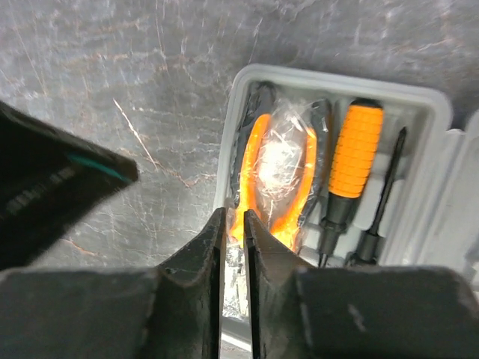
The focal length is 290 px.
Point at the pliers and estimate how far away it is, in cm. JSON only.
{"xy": [285, 228], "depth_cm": 18.9}
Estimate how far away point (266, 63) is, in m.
0.195
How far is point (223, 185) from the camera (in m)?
0.197
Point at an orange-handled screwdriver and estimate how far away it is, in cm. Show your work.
Location: (356, 146)
Endpoints: (330, 178), (363, 188)
Size in the image = sqrt((363 - 330)**2 + (188 - 178)**2) = 34 px
Physical size ~ 2.0 cm
Distance from the camera = focal length * physical size / size in the image = 290 * 2.0 / 34 = 17.1 cm
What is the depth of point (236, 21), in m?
0.195
